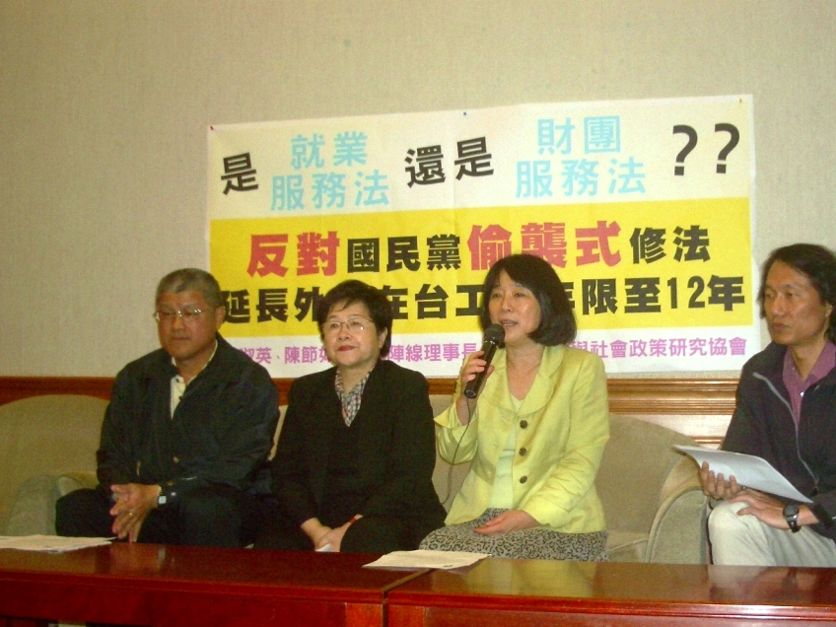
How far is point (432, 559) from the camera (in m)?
2.615
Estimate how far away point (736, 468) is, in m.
2.795
